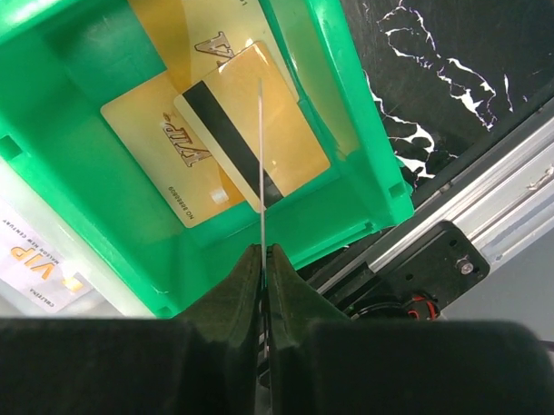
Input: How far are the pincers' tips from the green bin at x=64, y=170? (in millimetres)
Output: 78 mm
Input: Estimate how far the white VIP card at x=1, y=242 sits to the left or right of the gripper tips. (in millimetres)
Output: 150 mm to the left
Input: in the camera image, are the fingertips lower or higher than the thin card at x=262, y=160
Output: lower
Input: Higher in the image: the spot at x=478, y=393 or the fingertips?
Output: the fingertips
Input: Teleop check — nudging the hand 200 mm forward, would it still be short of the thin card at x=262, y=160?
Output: no
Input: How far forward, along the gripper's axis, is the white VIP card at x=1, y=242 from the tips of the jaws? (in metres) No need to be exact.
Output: 0.05 m
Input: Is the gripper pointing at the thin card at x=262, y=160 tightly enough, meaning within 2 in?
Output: yes
